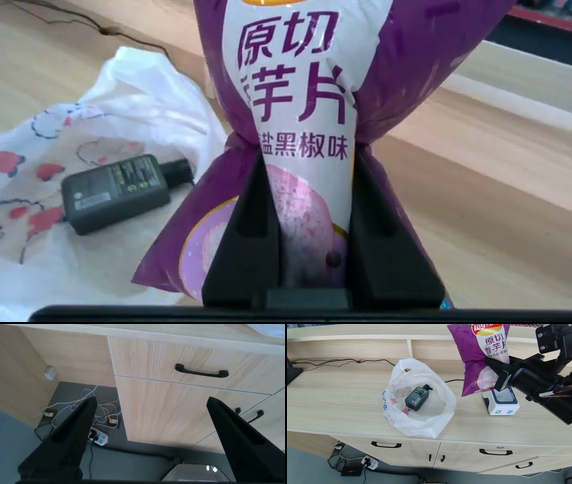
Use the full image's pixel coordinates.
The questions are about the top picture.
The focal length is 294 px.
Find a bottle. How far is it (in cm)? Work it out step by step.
Pixel: (116, 190)
Endpoints: (115, 163), (135, 216)
Span in the image = sqrt((135 - 115)^2 + (216 - 163)^2) = 57 px
True span: about 6.5 cm
Depth = focal length * true span / span in the image = 294 * 6.5 / 57 = 33.5 cm
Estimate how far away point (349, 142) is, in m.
0.084
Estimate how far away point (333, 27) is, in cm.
8.1
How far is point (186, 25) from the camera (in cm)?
58.3
